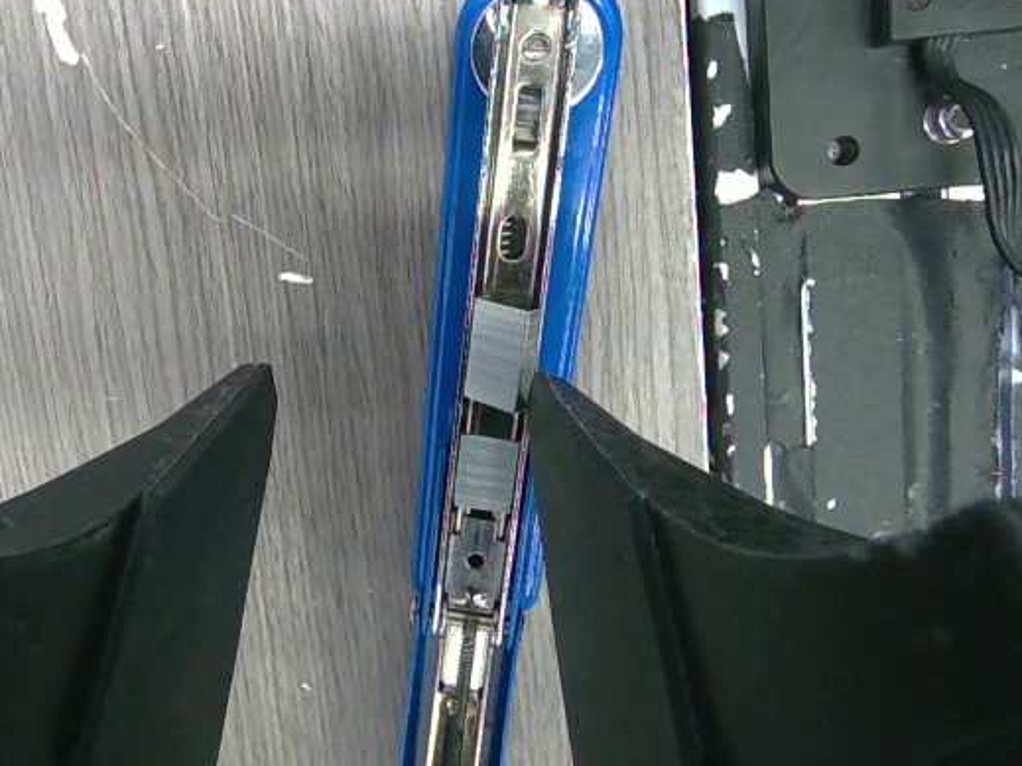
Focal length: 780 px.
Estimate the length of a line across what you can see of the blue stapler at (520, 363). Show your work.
Real size ≈ 3.2 cm
Edges: (431, 356), (573, 368)
Size in pixels = √((573 − 431)² + (368 − 356)²) = 143 px
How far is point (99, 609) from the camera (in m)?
0.067
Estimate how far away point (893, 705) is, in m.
0.045
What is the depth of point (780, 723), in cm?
5.8
